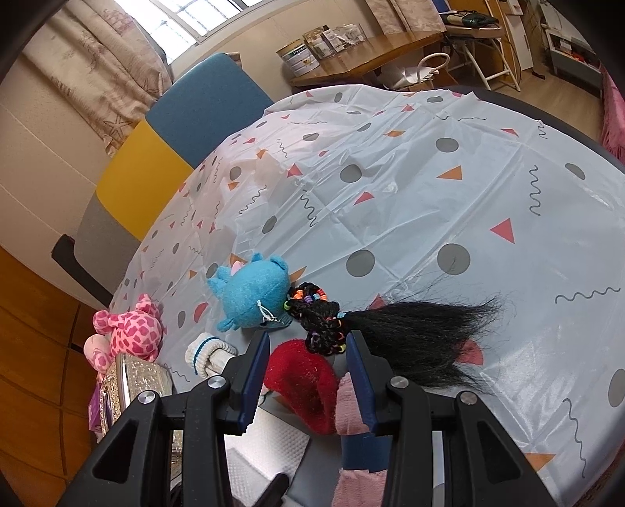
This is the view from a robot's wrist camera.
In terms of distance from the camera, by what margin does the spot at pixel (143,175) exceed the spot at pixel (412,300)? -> 50.6 cm.
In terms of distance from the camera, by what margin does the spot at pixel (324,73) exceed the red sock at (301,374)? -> 44.3 cm.
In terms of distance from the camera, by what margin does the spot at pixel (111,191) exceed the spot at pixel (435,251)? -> 48.8 cm.
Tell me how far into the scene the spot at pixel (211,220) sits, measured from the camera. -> 45.6 cm.
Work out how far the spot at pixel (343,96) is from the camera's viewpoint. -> 46.2 cm.
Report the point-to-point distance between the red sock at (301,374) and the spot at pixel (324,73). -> 89.8 cm.
